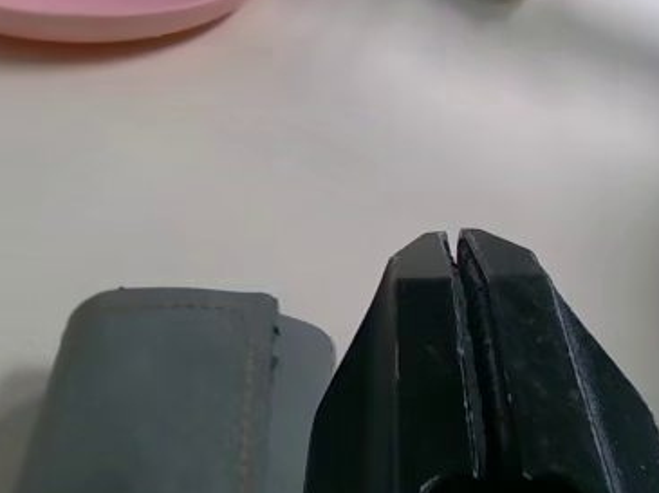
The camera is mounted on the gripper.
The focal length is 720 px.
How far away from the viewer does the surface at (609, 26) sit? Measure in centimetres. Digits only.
38.7
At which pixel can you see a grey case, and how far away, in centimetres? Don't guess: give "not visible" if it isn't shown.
(136, 445), 15.2 cm
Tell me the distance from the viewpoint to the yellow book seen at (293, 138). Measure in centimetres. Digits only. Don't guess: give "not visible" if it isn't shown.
not visible
